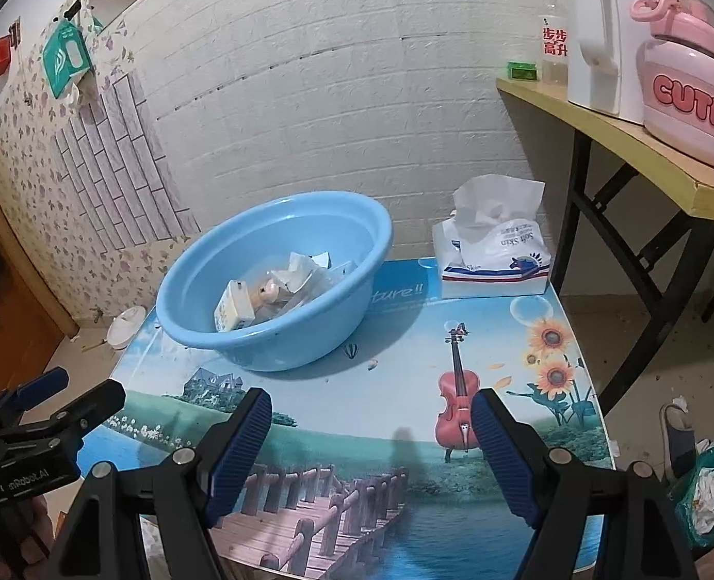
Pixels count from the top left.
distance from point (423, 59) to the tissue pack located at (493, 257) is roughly 50.6 centimetres
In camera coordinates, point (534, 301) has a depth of 30.6 centimetres.
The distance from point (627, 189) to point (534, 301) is 63.8 centimetres.
